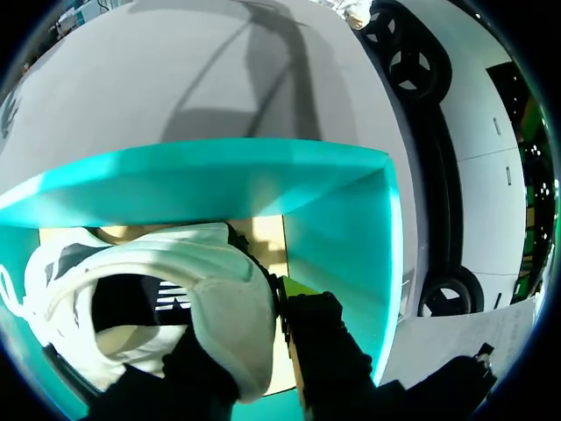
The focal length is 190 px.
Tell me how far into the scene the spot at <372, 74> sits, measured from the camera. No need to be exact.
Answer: about 291 millimetres
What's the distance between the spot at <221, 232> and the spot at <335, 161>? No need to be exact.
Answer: about 103 millimetres
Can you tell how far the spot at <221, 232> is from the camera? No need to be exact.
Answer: about 136 millimetres
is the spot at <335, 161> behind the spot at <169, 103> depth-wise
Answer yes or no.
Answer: no
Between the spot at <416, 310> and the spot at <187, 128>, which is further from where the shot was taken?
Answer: the spot at <416, 310>
